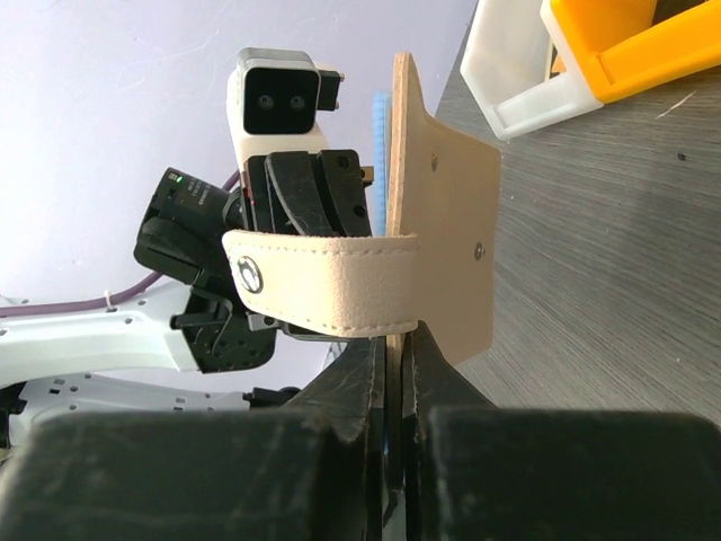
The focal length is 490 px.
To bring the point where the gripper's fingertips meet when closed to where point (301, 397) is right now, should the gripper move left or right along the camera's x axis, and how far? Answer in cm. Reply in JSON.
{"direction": "left", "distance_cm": 2.2}

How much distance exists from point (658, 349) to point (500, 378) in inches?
5.45

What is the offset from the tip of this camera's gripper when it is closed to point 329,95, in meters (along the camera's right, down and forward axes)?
(-0.029, -0.120, 0.139)

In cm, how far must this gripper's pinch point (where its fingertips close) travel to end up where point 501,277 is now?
26.6

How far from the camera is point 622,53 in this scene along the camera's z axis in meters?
0.252

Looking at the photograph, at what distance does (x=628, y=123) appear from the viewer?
0.296 meters

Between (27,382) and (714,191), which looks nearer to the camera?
(714,191)

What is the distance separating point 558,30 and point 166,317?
0.331 metres

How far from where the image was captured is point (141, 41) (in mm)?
649

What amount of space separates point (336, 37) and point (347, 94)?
2.94 inches

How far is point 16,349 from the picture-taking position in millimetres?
390

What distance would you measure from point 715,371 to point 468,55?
29.0cm

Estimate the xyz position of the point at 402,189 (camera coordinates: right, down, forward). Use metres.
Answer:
(0.011, -0.021, 0.126)

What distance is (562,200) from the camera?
34.1 cm

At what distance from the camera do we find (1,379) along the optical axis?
405 mm

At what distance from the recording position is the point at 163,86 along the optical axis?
670mm

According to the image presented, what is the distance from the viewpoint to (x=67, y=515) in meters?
0.031

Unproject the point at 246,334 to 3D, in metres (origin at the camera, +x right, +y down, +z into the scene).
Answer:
(-0.084, 0.047, 0.371)

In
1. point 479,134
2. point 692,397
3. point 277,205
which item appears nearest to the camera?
point 692,397

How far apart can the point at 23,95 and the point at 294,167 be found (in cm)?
57.6

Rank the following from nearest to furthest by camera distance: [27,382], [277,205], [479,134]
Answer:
[277,205], [27,382], [479,134]

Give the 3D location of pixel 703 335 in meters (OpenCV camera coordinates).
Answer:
(0.161, 0.030, 0.213)

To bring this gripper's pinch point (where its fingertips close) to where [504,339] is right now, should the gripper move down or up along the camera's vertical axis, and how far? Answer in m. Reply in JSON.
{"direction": "down", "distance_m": 0.036}

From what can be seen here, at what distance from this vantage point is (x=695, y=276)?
22.4 cm

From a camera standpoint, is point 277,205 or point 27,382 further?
point 27,382

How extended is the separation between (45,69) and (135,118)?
11.1cm

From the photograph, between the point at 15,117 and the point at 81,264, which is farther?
the point at 81,264
